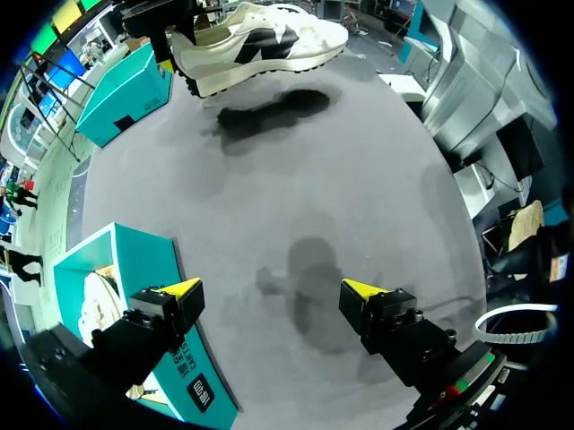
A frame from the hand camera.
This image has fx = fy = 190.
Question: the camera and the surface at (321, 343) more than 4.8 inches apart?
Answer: Yes

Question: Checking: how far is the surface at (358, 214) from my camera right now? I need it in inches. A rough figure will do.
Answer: ~12 inches

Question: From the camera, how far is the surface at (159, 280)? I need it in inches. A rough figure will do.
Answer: ~9 inches

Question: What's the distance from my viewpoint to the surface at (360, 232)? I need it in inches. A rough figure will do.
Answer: ~11 inches

